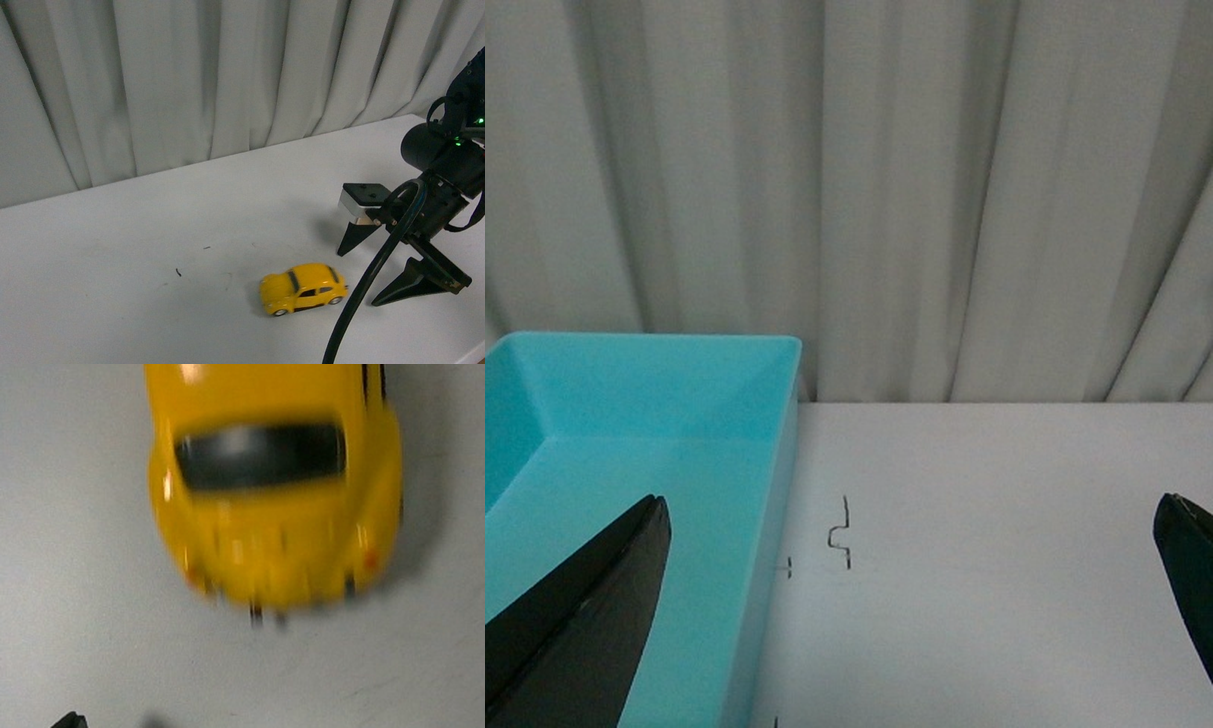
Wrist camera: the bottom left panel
- Could you work out the distance between the toy at (271, 424) and the point at (225, 368) in inches?
- 0.4 inches.
- Could you estimate how far the toy at (271, 424) is from the camera in inches?
- 3.2 inches.
- Compare the point at (217, 404) with the point at (225, 682): which one is closer to the camera?
- The point at (217, 404).
